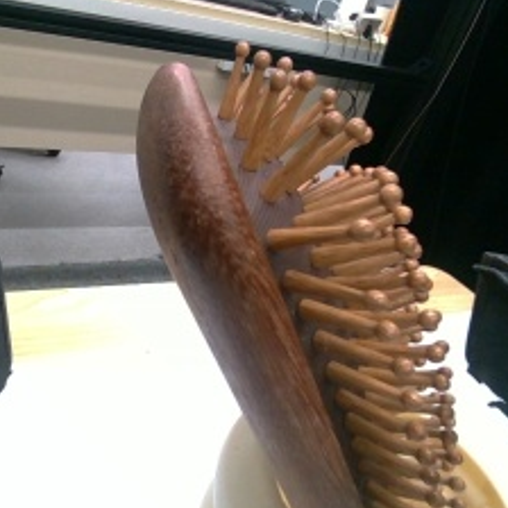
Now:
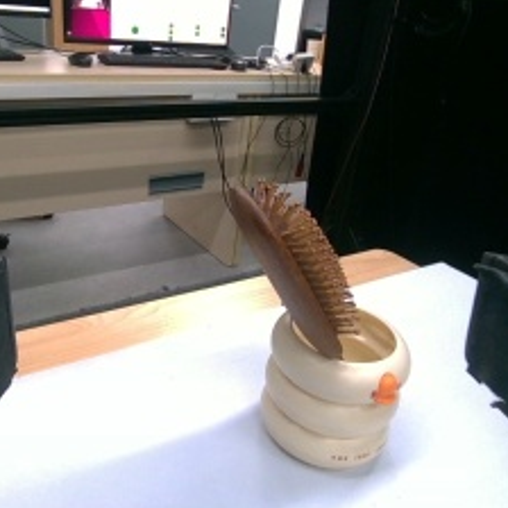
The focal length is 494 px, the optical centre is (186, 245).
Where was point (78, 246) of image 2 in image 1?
[76, 192]
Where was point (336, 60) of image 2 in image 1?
[409, 26]
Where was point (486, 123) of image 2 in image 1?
out of view
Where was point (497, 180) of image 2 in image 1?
out of view
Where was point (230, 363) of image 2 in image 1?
[166, 431]
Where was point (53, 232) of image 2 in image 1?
[53, 172]
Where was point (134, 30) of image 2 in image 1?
out of view
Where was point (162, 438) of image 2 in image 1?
out of view
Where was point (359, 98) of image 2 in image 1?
[429, 75]
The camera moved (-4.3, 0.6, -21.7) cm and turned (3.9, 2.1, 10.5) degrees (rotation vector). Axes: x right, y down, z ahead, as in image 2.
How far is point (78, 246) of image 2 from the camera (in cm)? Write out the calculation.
Same point in image 1: (76, 192)
Lens distortion: small
With the camera's turn undone = (76, 192) rotated by (-3.9, -2.1, -10.5) degrees = (53, 248)
Disparity in x = 53 - 78 = -25 px
Pixels from centre = 53 - 186 = -133 px
Depth = (focal length * move right - pixels from centre * move ahead) / disparity = (494 * (-4.3) - (-133) * (-21.7)) / (-25) = (-2124.2 - 2886.1) / (-25) = -5010.3 / (-25) = 200.4 cm
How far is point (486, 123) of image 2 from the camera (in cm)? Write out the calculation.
Same point in image 1: out of view, so can't triangulate
Depth by eye: about 136.0 cm
